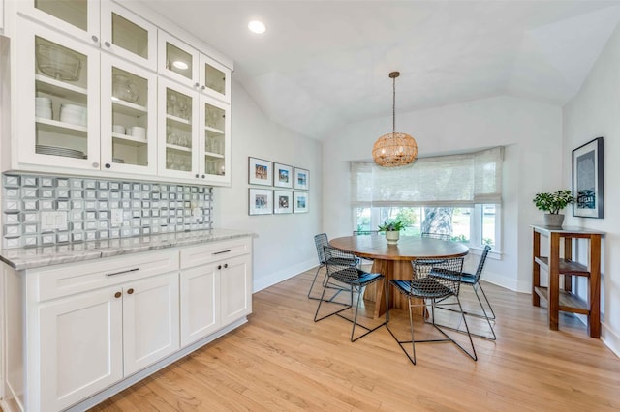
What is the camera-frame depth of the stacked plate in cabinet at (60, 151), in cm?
159.3
